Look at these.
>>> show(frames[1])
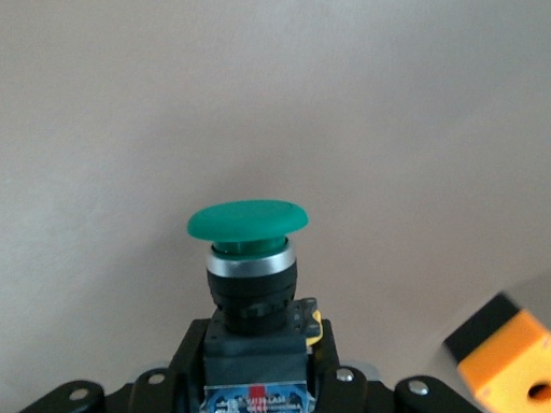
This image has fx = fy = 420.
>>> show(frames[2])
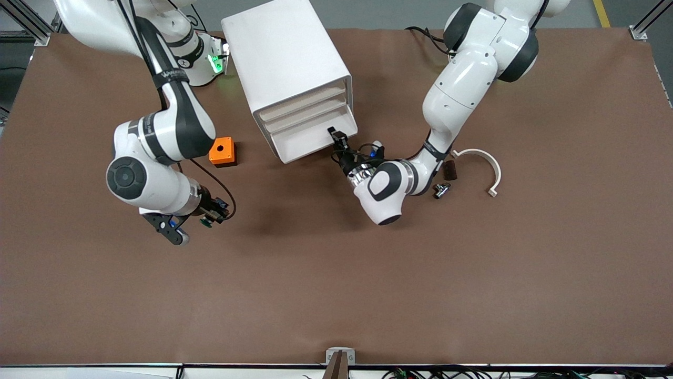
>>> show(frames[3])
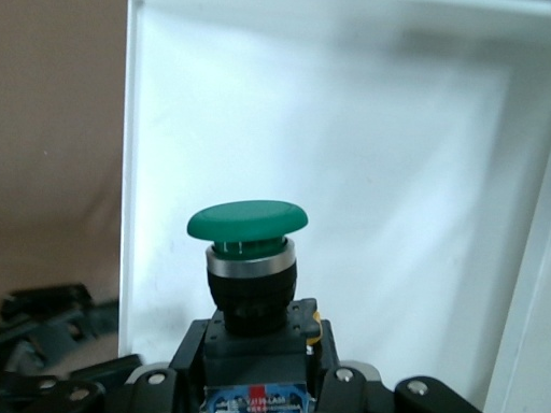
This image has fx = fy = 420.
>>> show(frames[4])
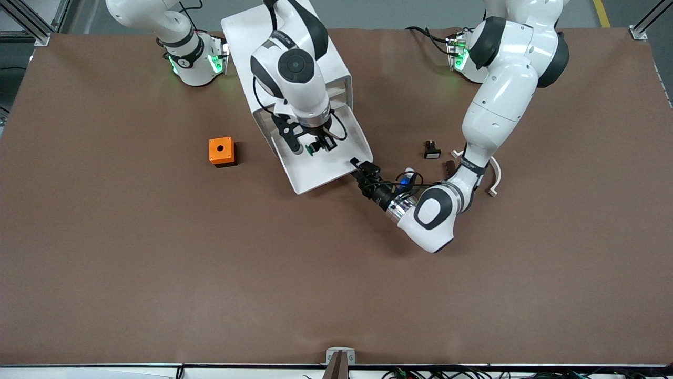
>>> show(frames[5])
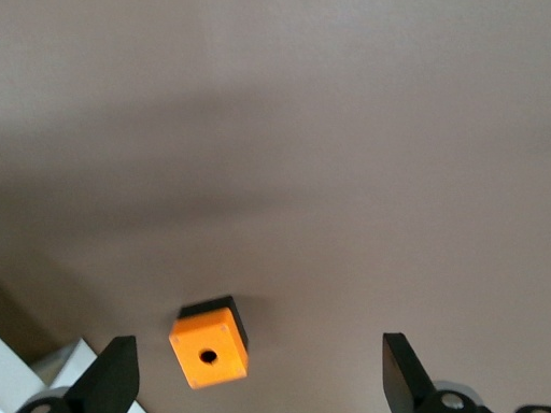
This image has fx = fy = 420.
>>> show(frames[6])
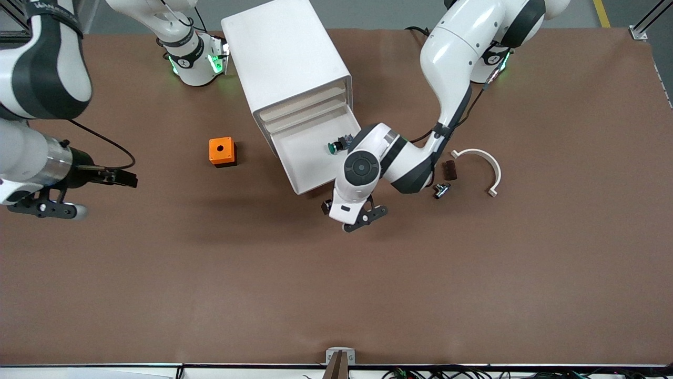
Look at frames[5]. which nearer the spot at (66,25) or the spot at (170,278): The spot at (66,25)
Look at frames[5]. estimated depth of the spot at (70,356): 53.9 centimetres
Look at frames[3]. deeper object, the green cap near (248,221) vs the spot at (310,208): The spot at (310,208)
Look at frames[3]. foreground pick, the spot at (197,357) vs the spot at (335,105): The spot at (197,357)
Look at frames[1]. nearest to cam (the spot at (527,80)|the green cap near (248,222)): The green cap near (248,222)
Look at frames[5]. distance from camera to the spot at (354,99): 46.2 centimetres
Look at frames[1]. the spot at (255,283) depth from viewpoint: 13.0 centimetres
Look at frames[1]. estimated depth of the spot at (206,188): 32.7 centimetres
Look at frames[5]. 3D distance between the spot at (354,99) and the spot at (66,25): 32.0 centimetres
